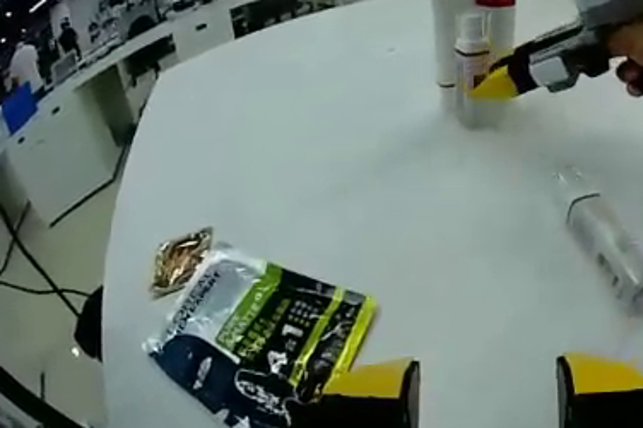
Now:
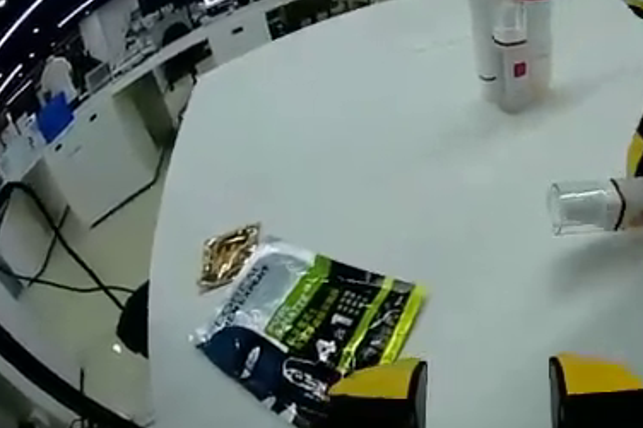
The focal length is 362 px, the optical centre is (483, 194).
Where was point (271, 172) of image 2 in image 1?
[224, 175]
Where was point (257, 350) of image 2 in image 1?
[209, 360]
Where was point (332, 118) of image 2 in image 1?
[288, 122]
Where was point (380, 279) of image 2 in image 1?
[331, 290]
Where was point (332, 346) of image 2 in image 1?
[283, 358]
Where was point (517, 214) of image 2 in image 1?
[471, 225]
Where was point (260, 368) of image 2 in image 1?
[212, 380]
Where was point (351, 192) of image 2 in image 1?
[303, 198]
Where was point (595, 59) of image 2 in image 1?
hidden
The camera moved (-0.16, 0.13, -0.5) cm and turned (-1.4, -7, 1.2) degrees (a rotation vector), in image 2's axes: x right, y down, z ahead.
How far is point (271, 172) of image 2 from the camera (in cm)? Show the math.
Match in image 1: (224, 175)
Lens distortion: too large to triangulate
Estimated depth ≈ 34.3 cm
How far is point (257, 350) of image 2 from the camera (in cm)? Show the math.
Match in image 1: (209, 360)
Lens distortion: too large to triangulate
Estimated depth ≈ 18.9 cm
